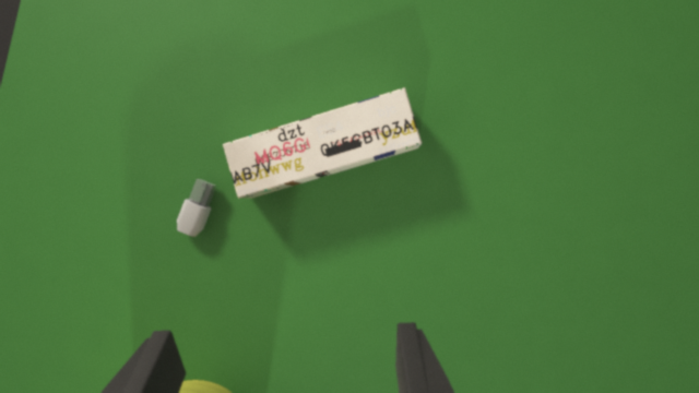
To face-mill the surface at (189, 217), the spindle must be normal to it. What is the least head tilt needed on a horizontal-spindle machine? 90 degrees
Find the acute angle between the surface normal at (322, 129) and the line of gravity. 0 degrees
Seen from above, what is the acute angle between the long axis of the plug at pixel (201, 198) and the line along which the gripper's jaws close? 66 degrees
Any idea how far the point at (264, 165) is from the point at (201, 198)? 5 cm
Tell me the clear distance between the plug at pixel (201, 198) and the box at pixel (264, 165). 2 cm
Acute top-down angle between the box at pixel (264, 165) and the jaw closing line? 14 degrees
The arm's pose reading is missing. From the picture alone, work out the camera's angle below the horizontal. 86 degrees
